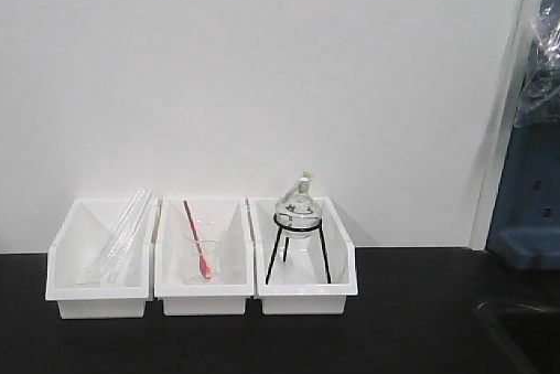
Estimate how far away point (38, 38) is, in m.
0.90
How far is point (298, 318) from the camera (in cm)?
87.2
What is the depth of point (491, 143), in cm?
98.6
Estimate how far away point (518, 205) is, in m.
1.01
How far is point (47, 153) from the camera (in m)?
0.97
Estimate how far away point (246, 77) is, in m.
0.93
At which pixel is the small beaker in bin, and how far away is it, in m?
(191, 270), 0.970 m
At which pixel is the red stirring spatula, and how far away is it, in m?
(205, 266), 0.959 m
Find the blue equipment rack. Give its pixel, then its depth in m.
(534, 226), 1.030 m
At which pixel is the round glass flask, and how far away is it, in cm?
(299, 213), 91.5 cm
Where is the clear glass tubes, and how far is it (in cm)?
(144, 203), 98.9 cm
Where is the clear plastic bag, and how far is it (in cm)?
(550, 97), 85.6 cm
